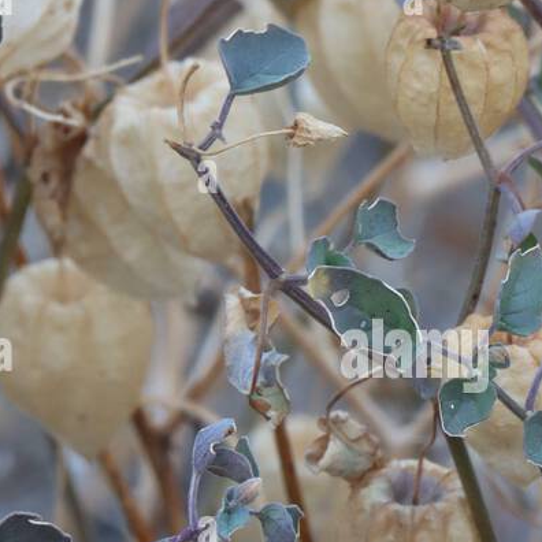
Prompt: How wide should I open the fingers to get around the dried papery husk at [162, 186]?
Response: 24 mm

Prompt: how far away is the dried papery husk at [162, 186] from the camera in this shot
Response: Roughly 388 mm from the viewpoint.

